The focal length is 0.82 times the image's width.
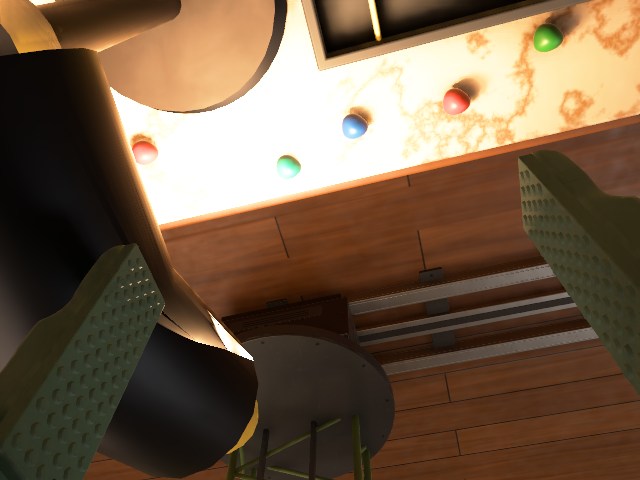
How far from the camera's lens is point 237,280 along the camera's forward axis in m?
1.382

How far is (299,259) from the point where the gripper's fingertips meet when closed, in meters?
1.204

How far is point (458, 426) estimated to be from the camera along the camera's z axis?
162.7 cm

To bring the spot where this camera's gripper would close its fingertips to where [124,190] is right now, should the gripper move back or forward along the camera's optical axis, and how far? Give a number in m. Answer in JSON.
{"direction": "forward", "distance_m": 0.021}

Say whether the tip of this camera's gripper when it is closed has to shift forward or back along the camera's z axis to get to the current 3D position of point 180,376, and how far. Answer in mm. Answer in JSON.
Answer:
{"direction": "forward", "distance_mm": 46}

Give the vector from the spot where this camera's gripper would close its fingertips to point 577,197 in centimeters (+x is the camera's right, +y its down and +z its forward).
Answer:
(5.1, -0.8, -3.8)

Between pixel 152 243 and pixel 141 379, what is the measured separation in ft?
0.149

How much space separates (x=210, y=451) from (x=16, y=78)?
0.167 meters

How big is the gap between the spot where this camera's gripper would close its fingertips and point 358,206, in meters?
1.133

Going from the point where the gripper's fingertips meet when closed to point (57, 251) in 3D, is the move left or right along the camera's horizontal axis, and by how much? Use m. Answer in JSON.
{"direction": "left", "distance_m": 0.077}

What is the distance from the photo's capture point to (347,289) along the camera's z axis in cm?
139.0

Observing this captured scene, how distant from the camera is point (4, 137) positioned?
0.458 feet

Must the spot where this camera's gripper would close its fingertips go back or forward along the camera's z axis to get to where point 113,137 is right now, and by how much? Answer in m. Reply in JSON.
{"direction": "forward", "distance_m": 0.020}

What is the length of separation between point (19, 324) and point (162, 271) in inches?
1.80

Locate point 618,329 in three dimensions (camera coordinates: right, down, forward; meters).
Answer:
(0.052, 0.016, 0.092)

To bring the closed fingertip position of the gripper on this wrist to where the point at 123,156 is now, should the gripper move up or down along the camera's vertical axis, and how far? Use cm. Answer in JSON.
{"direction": "up", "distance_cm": 2.6}

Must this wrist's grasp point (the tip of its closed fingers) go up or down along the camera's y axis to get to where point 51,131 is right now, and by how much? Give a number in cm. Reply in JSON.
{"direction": "up", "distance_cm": 2.9}

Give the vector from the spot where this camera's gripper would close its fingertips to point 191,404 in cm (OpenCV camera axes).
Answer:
(-5.1, 6.4, 5.7)

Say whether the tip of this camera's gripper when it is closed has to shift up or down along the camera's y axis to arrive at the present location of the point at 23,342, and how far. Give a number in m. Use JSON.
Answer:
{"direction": "down", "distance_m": 0.023}

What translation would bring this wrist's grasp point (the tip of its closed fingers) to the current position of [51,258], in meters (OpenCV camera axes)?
(-0.078, 0.006, 0.004)
